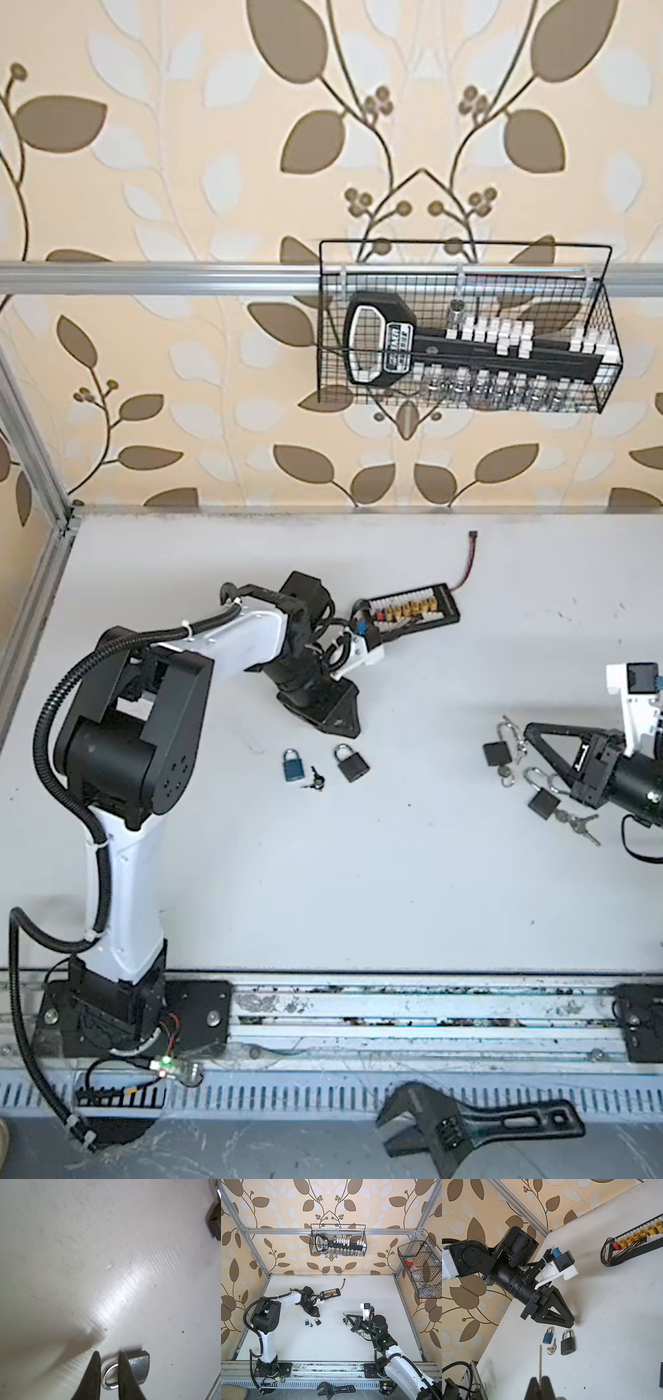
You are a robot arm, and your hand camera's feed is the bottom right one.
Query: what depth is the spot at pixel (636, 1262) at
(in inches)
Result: 13.4 in
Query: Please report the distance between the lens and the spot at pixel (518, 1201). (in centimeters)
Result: 81.9 cm
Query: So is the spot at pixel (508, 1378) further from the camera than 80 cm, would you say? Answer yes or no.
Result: no
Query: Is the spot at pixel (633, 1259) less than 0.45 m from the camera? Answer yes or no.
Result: yes
